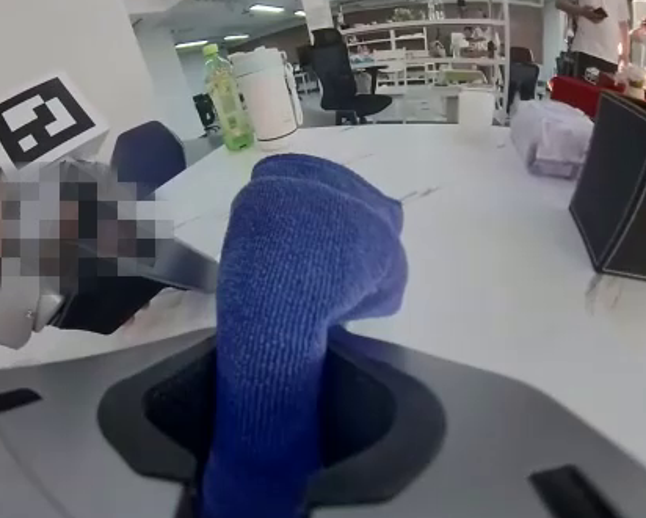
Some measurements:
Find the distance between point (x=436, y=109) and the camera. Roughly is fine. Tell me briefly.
Close to 2.6 m.
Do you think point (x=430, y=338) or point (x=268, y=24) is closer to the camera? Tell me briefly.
Point (x=430, y=338), it seems.
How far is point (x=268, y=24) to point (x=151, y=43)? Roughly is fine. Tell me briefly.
That's roughly 2.9 m.
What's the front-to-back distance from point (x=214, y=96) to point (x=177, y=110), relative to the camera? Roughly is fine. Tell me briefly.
Roughly 3.5 m.
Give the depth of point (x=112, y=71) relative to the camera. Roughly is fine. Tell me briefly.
Point (x=112, y=71) sits about 0.9 m away.
